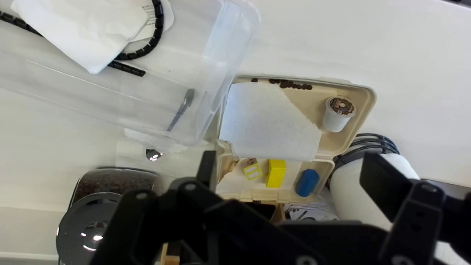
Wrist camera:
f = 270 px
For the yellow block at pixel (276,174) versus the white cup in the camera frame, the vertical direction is down.
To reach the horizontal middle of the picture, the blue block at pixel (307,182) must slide left.
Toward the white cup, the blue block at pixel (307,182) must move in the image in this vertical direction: up.
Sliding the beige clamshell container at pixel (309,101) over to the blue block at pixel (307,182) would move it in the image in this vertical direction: down.
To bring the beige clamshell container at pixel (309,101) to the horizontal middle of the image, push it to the left.
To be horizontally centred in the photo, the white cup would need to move left.
